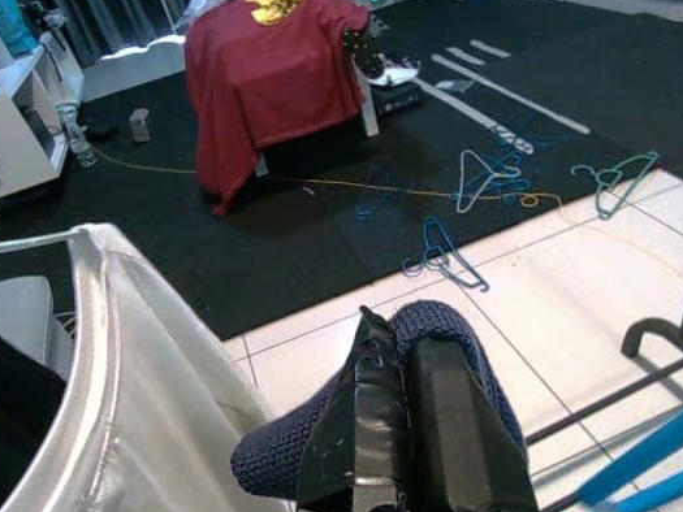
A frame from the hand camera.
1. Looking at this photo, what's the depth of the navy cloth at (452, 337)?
Relative to the camera, the navy cloth at (452, 337) sits at a depth of 91 millimetres.
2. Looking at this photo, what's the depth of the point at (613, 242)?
Relative to the camera, the point at (613, 242) sits at a depth of 1227 millimetres.
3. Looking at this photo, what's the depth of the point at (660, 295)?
Relative to the camera, the point at (660, 295) sits at a depth of 1092 millimetres.
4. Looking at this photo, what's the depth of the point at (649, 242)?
Relative to the camera, the point at (649, 242) sits at a depth of 1211 millimetres.
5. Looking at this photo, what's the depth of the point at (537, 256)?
Relative to the camera, the point at (537, 256) sits at a depth of 1236 millimetres.
